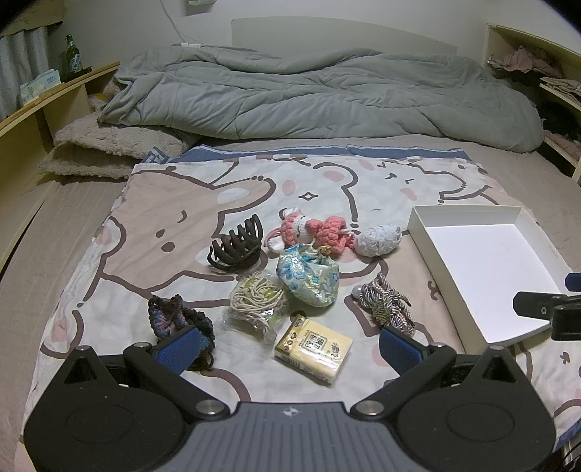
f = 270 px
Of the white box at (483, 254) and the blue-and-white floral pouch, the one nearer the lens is the blue-and-white floral pouch.
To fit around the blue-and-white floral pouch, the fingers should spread 9.0 centimeters.
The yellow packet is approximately 7.2 centimeters in width.
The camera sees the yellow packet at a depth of 28.9 centimeters.
